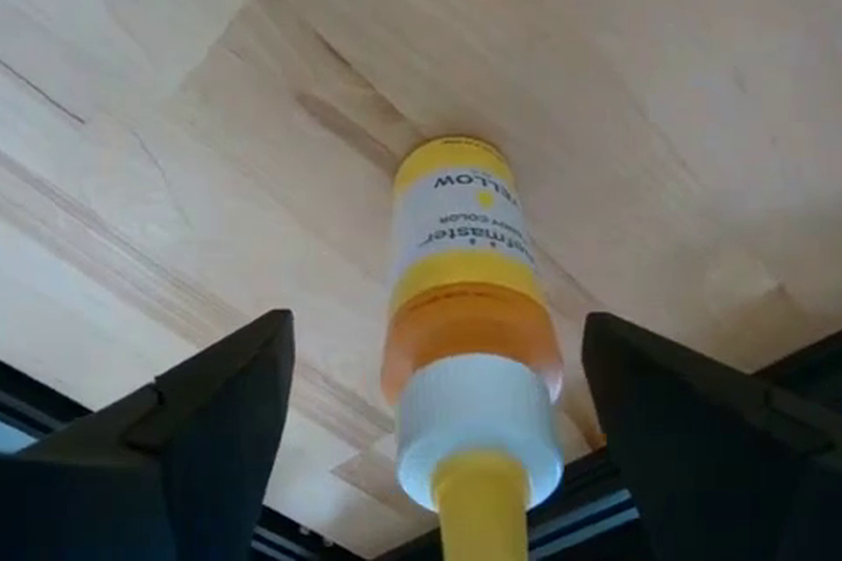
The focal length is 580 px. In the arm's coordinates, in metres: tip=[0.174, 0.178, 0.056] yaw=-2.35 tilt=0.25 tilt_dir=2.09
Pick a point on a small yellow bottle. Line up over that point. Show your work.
Small yellow bottle: at (460, 307)
Going straight down, the gripper lands at: (447, 337)
Offset right in the image ≈ 0.002 m
Offset up in the image ≈ 0.009 m
Image right, in the arm's axes = (cos(yaw), sin(yaw)) = (cos(-2.35), sin(-2.35)) = (-0.703, -0.711)
Image up, in the arm's axes = (-sin(yaw), cos(yaw)) = (0.711, -0.703)
Move = offset right × image right + offset up × image up = 0.002 × (-0.703, -0.711) + 0.009 × (0.711, -0.703) = (0.005, -0.008) m
Goal = tip + move = (0.174, 0.178) + (0.005, -0.008) = (0.179, 0.170) m
Distance to move = √(0.005² + (-0.008)²) = 0.009 m
Already lined up (within 0.02 m)? 0.009 < 0.02, so yes
